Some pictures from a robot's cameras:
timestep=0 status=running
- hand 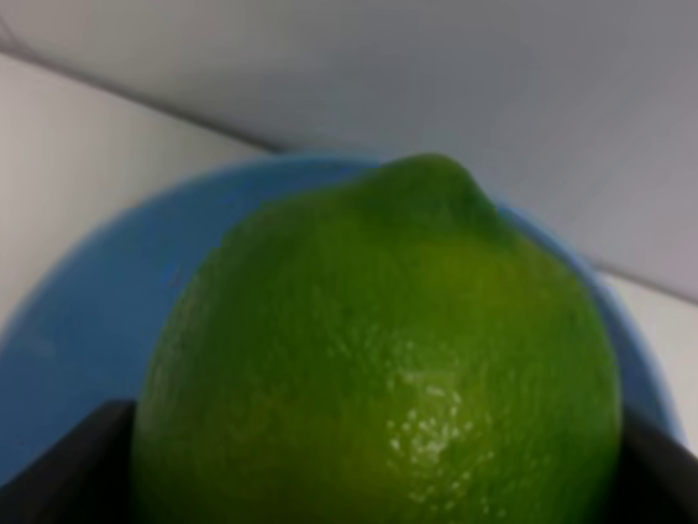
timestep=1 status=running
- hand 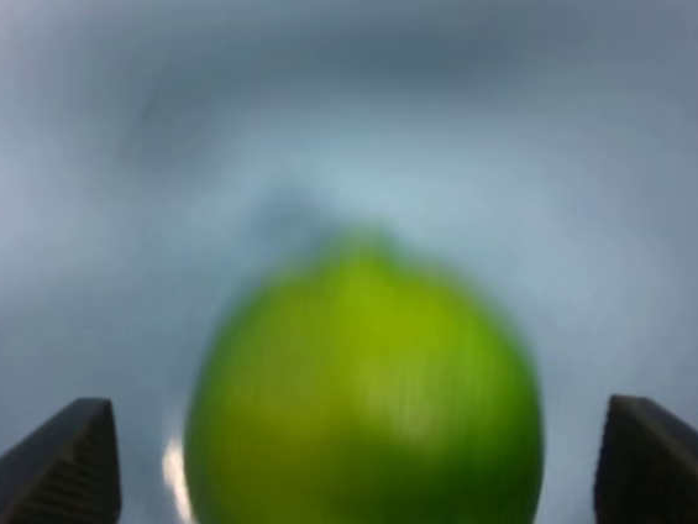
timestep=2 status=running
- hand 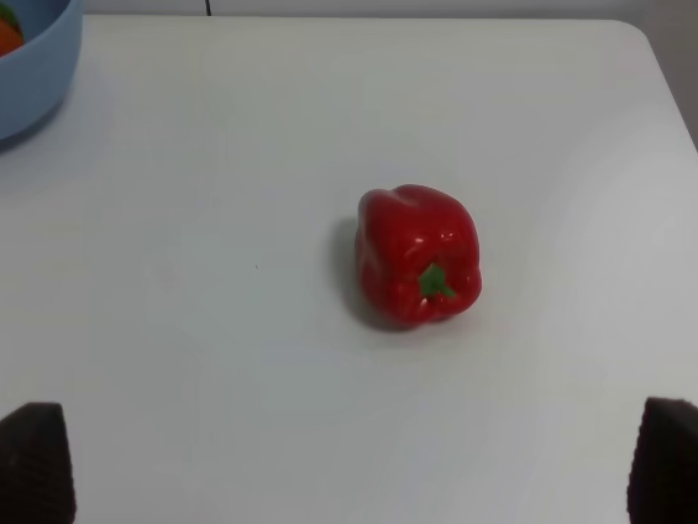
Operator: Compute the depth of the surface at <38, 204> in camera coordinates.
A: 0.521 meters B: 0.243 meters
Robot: A
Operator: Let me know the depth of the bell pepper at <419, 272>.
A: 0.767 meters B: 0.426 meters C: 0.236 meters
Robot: B
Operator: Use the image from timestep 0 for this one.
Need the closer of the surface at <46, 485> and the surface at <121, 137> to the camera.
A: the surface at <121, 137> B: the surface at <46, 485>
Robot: B
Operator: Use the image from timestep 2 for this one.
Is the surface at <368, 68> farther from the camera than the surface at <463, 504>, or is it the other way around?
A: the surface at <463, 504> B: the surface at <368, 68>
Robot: B
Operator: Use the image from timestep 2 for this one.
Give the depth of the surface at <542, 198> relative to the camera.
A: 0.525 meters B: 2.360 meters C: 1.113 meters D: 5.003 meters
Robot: A
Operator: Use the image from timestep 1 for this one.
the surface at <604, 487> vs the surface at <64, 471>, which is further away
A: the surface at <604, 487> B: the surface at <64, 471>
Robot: A
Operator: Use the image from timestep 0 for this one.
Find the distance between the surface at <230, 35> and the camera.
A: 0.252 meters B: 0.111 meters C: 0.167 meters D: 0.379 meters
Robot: A
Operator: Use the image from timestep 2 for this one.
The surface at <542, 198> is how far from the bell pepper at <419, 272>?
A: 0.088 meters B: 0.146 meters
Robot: B
